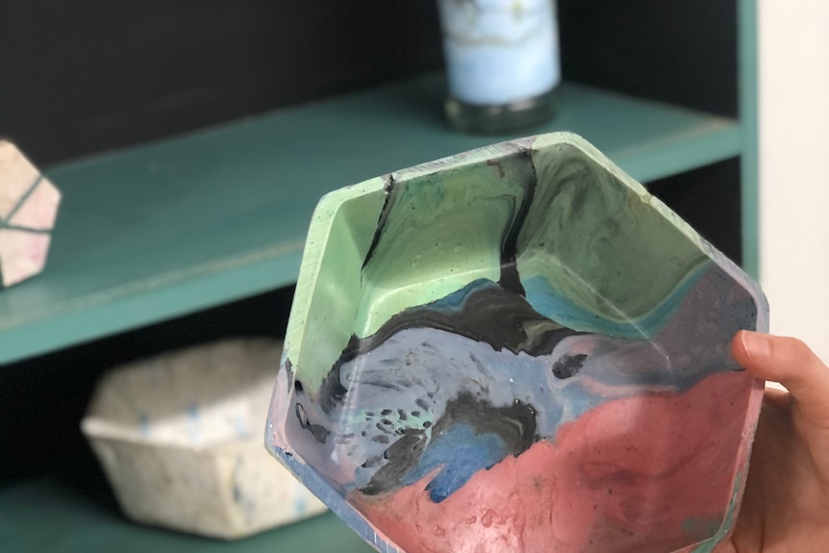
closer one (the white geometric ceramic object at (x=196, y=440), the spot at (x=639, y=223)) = the spot at (x=639, y=223)
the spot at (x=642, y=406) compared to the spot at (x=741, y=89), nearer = the spot at (x=642, y=406)
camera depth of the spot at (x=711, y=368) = 58.5 cm
